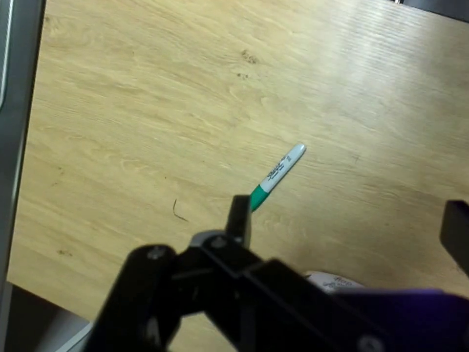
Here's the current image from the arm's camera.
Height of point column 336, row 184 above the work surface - 0.0 centimetres
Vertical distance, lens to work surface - 49.6 centimetres
